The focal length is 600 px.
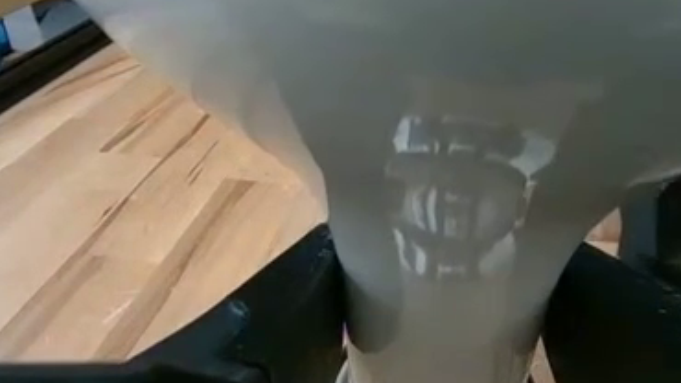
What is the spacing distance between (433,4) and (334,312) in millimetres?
54

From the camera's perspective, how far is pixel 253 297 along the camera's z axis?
7.8cm

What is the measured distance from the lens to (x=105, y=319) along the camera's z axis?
0.278 metres

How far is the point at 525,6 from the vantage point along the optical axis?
4.5 centimetres

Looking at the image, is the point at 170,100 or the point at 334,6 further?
the point at 170,100

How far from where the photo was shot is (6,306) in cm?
28.7

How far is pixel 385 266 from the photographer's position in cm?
7.8

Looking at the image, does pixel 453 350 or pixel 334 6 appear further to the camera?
pixel 453 350

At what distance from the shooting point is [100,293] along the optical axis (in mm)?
293

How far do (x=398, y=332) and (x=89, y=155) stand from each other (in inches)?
14.37

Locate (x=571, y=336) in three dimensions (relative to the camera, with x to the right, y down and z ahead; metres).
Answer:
(0.033, 0.021, 0.086)

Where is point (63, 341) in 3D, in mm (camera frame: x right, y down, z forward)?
(-119, 64, 267)

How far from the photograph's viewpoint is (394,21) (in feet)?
0.158

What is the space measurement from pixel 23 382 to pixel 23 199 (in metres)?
0.367

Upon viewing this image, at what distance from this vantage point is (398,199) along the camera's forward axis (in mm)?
67

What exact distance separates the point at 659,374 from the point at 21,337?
0.274m
